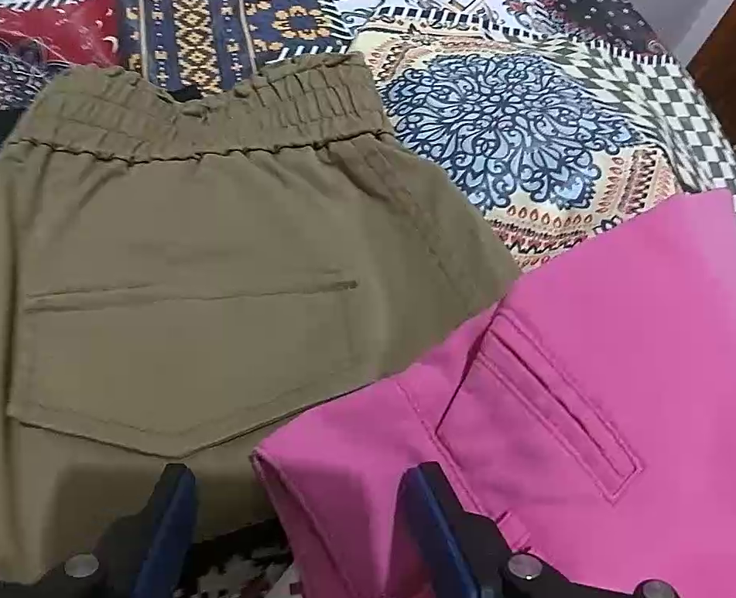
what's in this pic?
Two garments, one olive and one pink, lying on a patterned patchwork cover with gripper fingers in the foreground.
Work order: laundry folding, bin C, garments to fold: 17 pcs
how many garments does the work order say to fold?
17 pcs
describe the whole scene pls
An olive garment with a gathered waistband lies on a colorful patchwork cover, and a pink garment with a stitched pocket opening overlaps its lower right side. Dark gripper fingers with blue inner faces reach in from the bottom edge.
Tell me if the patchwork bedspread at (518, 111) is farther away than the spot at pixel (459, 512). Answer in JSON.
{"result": true}
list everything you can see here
An olive garment with an elastic waistband, a bright pink garment, a multi-patterned patchwork cover under them, and the dark gripper fingers at the bottom edge.
